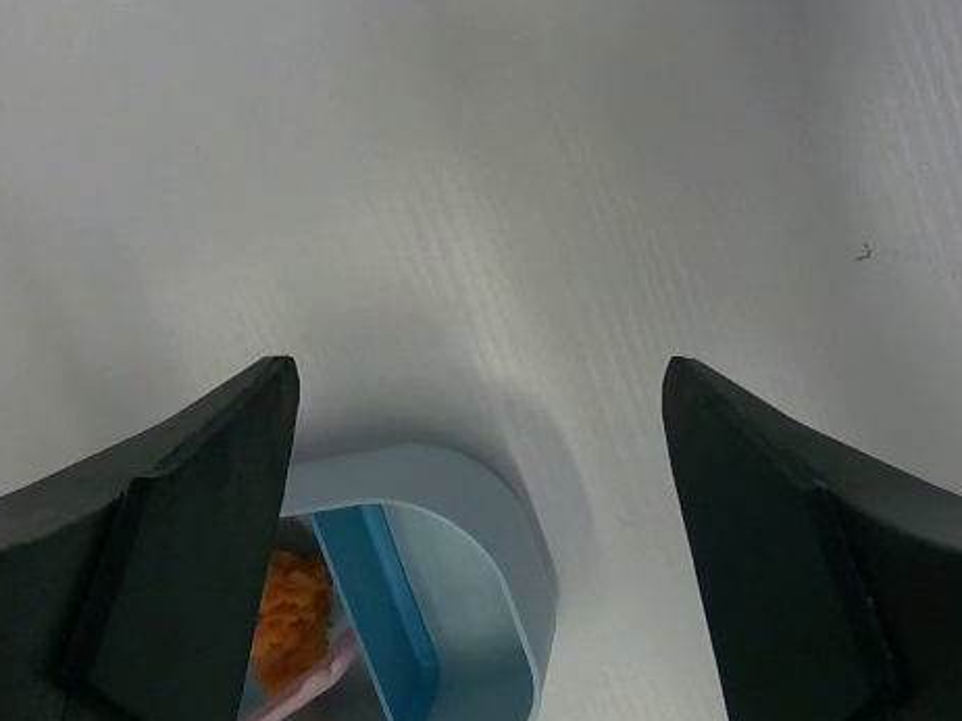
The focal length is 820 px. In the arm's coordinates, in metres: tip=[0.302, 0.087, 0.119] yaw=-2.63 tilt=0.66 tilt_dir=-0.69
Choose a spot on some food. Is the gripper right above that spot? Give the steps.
Food: at (292, 638)
Going straight down, the gripper lands at: (577, 245)
Gap right in the picture ≈ -0.096 m
Gap up in the picture ≈ -0.143 m
Picture right, in the arm's axes = (cos(yaw), sin(yaw)) = (cos(-2.63), sin(-2.63)) = (-0.872, -0.490)
Picture up, in the arm's axes = (-sin(yaw), cos(yaw)) = (0.490, -0.872)
Move = gap right * picture right + gap up * picture up = -0.096 * (-0.872, -0.490) + (-0.143) * (0.490, -0.872) = (0.014, 0.172) m
Goal = tip + move = (0.302, 0.087) + (0.014, 0.172) = (0.316, 0.259) m
Length of the move = sqrt(0.014^2 + 0.172^2) = 0.173 m
Lined up (within 0.02 m)? 0.173 >= 0.02, so no
